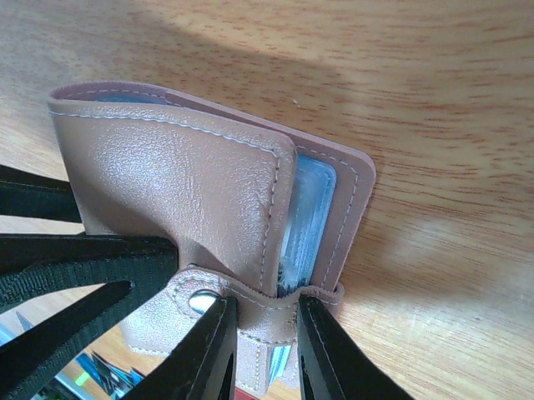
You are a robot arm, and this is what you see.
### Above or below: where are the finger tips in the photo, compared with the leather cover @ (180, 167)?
below

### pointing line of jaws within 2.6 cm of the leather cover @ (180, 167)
no

